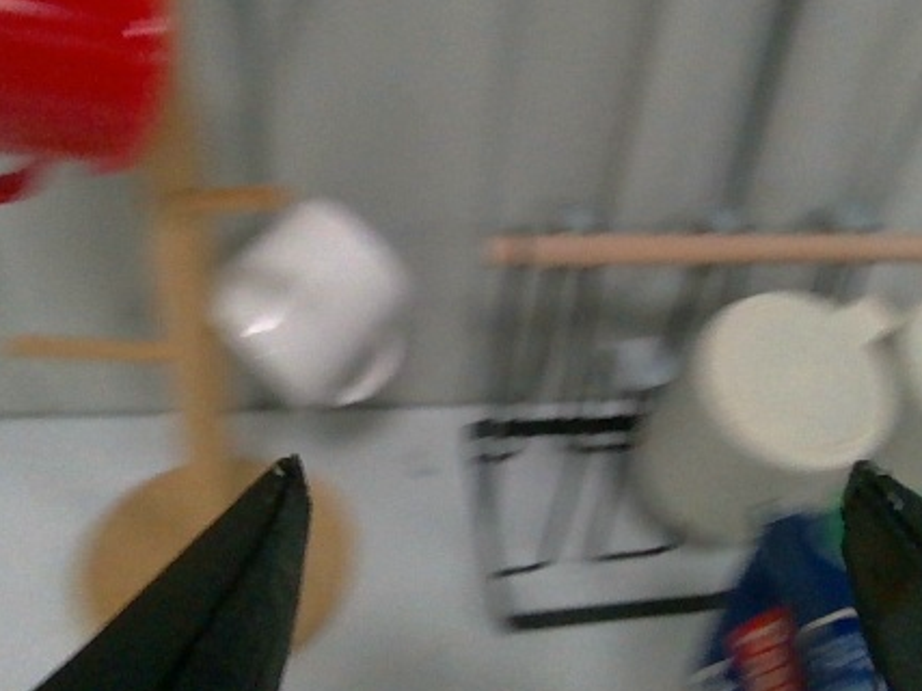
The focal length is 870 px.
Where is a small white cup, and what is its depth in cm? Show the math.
Location: (309, 303)
Endpoints: (257, 373), (386, 245)
Apparent span = √((386 − 257)² + (373 − 245)²) = 182 px
Physical span ≈ 7.3 cm
Depth = focal length × physical span ÷ apparent span = 870 × 7.3 ÷ 182 = 34.9 cm
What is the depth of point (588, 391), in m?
0.496
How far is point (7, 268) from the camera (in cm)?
39.2
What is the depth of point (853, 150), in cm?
42.6
